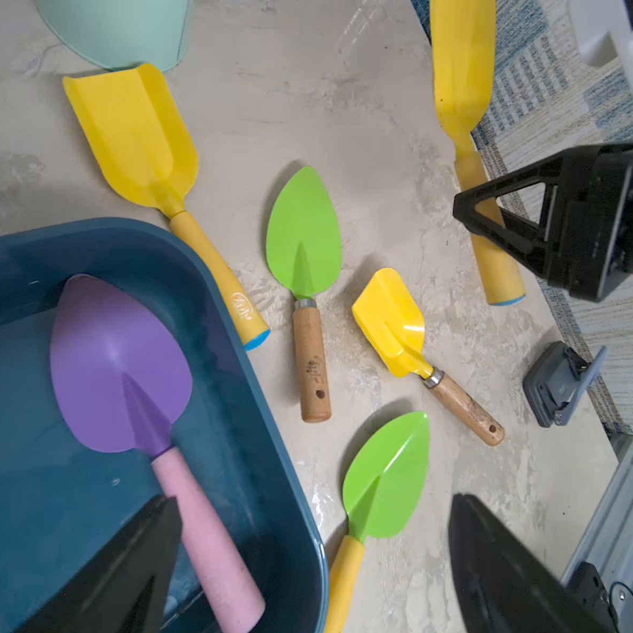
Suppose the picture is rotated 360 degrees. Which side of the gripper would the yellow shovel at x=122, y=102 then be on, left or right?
left
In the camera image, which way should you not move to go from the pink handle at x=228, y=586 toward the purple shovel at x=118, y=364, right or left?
right
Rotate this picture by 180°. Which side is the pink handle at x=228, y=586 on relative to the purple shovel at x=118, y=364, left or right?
left
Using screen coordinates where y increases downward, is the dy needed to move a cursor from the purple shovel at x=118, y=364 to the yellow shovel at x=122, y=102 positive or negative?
negative
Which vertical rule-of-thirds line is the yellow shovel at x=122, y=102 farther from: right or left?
right
